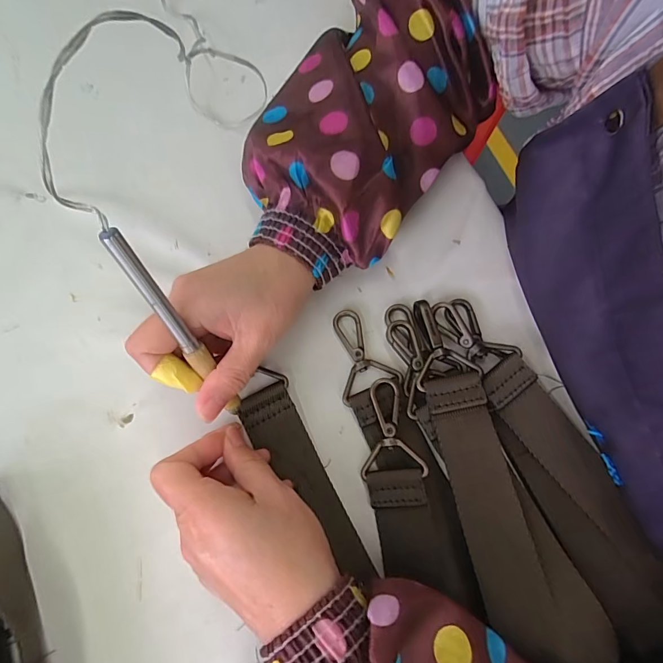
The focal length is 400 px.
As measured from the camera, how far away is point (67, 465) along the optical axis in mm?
263

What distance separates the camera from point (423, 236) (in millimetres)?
296

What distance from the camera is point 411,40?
0.856 feet

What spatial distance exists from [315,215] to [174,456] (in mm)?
162

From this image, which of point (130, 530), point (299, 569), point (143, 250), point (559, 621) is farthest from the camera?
point (143, 250)

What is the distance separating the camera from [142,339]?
0.687 feet

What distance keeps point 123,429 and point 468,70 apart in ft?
1.097

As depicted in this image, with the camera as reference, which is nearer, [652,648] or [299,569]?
[299,569]

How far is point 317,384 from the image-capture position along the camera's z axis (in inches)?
10.86

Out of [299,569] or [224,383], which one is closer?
[299,569]

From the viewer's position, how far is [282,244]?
24.1 cm

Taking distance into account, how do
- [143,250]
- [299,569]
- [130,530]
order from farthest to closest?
[143,250], [130,530], [299,569]

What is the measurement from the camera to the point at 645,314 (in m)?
0.191

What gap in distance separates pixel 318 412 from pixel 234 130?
234mm

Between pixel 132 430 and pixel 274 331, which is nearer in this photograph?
pixel 274 331

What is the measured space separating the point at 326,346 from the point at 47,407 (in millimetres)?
193

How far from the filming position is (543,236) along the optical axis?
0.256 m

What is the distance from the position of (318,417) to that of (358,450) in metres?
0.034

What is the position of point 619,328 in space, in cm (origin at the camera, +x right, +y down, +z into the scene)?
(15.1, -0.1, 21.0)

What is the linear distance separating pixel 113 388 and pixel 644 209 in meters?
0.325

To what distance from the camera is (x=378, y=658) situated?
16.3 cm

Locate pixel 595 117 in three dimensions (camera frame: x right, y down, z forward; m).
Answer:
(0.148, -0.120, 0.224)

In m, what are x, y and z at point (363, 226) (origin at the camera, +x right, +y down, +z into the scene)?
(0.019, -0.064, 0.244)
